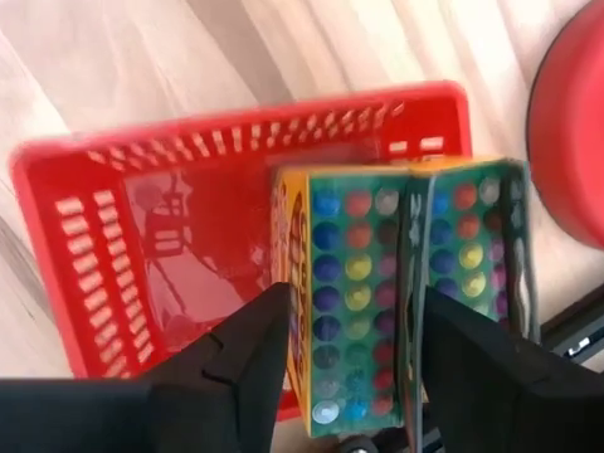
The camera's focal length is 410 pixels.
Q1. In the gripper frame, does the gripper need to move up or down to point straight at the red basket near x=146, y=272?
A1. Move down.

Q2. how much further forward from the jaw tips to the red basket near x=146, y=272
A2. Roughly 6.9 centimeters ahead of the tips.

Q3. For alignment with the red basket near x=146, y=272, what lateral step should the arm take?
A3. Probably 8.8 centimeters to the left.

